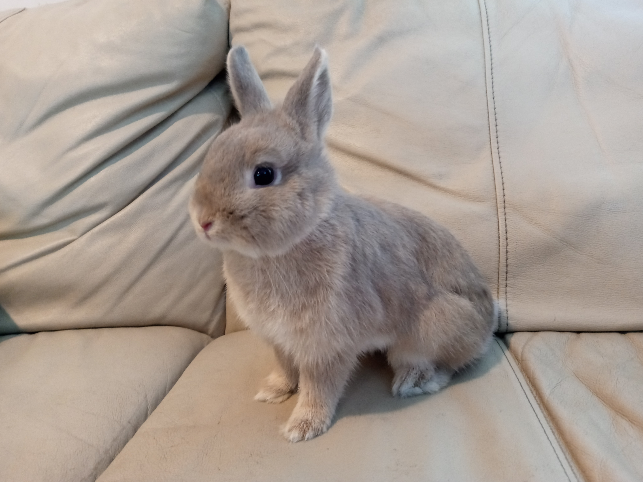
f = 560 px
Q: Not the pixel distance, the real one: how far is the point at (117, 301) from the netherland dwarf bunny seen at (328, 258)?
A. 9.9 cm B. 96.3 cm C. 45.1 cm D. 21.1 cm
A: D.
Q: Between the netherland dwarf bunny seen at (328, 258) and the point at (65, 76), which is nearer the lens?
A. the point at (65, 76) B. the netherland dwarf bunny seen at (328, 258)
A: B.
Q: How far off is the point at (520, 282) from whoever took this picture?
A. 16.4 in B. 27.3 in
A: A.
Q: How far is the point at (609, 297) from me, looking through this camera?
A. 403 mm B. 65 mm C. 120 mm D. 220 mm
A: A.
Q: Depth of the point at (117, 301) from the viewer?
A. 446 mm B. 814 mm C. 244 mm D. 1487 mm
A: A.
